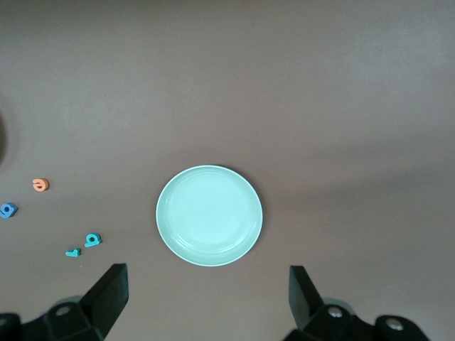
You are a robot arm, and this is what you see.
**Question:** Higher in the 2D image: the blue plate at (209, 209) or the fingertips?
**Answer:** In the 2D image, the blue plate at (209, 209) appears higher than the fingertips.

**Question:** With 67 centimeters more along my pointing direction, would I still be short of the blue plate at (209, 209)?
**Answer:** No

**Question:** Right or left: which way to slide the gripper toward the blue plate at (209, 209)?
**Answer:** Left, no doubt.

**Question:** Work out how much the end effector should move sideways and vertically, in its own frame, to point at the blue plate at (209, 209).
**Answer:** Shift 2.4 centimeters left and 5.6 centimeters down.

